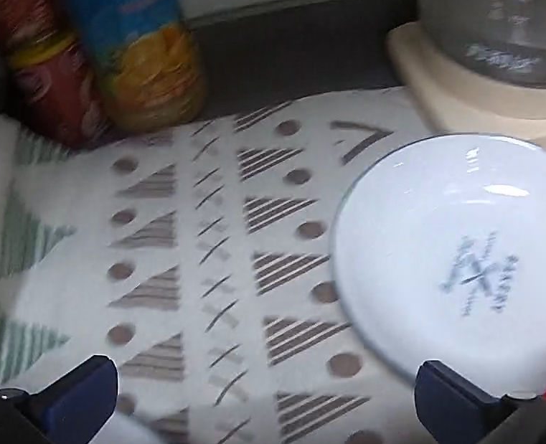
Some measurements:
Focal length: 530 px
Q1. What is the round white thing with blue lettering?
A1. It is a white plate with a dark rim.

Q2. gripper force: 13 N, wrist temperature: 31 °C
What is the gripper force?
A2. 13 N

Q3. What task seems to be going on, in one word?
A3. Unclear

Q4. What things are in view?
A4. Plate, patterned cloth, two containers, board, gripper

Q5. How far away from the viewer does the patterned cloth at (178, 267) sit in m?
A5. Roughly 0.323 m.

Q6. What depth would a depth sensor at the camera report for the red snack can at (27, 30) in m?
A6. Roughly 0.341 m.

